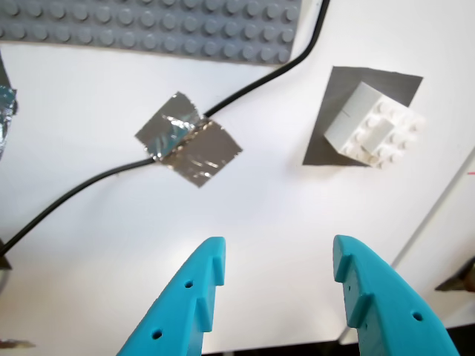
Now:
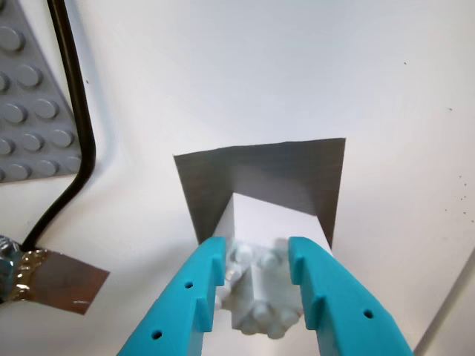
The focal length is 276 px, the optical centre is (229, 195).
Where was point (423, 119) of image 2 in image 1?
[460, 76]
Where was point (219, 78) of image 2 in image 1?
[379, 22]
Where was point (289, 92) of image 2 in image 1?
[408, 41]
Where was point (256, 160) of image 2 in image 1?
[374, 80]
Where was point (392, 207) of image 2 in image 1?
[427, 131]
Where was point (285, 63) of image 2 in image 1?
[412, 24]
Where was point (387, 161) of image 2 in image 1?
[436, 98]
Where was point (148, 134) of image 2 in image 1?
[326, 47]
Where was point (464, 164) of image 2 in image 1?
[469, 110]
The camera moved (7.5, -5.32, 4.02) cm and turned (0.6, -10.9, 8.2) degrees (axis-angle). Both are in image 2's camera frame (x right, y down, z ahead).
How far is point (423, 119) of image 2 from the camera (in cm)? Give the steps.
Match in image 1: (460, 76)
Lens distortion: small
Corrected for the turn = (460, 76) rotated by (-0.6, 10.9, -8.2) degrees = (540, 13)
Parallax in x = 540 - 423 = 117 px
Pixels from centre = 540 - 229 = 311 px
Depth = (focal length * move right - pixels from centre * move ahead) / parallax = (276 * 7.5 - 311 * 4.02) / 117 = (2070 - 1250.22) / 117 = 819.78 / 117 = 7.0 cm
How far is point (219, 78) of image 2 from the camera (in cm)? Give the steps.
Match in image 1: (379, 22)
Lens distortion: small
Corrected for the turn = (379, 22) rotated by (-0.6, 10.9, -8.2) degrees = (423, -21)
Parallax in x = 423 - 219 = 204 px
Pixels from centre = 423 - 229 = 194 px
Depth = (focal length * move right - pixels from centre * move ahead) / parallax = (276 * 7.5 - 194 * 4.02) / 204 = (2070 - 779.88) / 204 = 1290.12 / 204 = 6.3 cm
